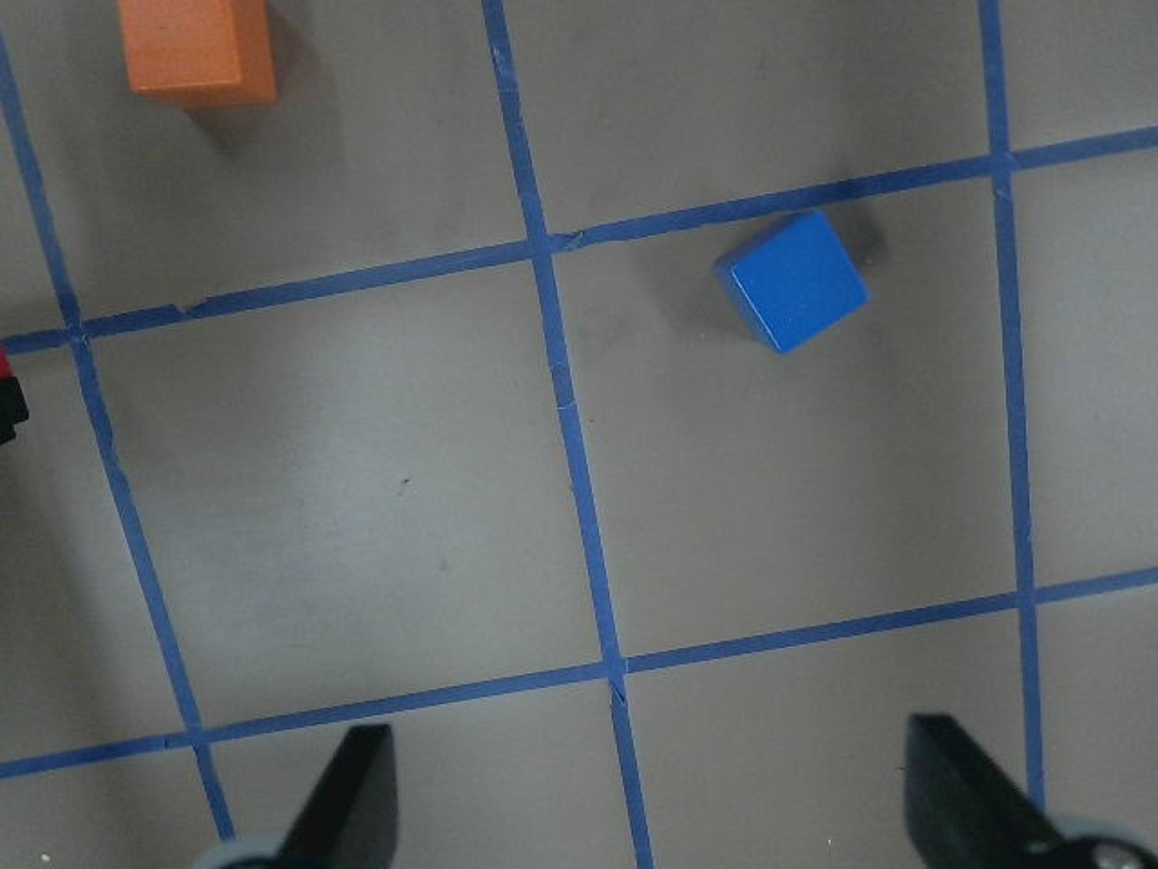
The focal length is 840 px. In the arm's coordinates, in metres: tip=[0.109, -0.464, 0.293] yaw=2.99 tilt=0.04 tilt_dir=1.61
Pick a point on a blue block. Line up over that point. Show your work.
Blue block: pixel (793, 281)
Going straight down, the gripper lands at: (601, 457)
Offset right in the picture ≈ 0.088 m
Offset up in the picture ≈ 0.090 m
Picture right, in the arm's axes = (cos(yaw), sin(yaw)) = (cos(2.99), sin(2.99)) = (-0.989, 0.151)
Picture up, in the arm's axes = (-sin(yaw), cos(yaw)) = (-0.151, -0.989)
Move = offset right × picture right + offset up × picture up = 0.088 × (-0.989, 0.151) + 0.090 × (-0.151, -0.989) = (-0.101, -0.076) m
New position = tip + move = (0.109, -0.464) + (-0.101, -0.076) = (0.008, -0.540) m
Distance to move = √((-0.101)² + (-0.076)²) = 0.126 m
Already lined up (within 0.02 m)? 0.126 ≥ 0.02, so no
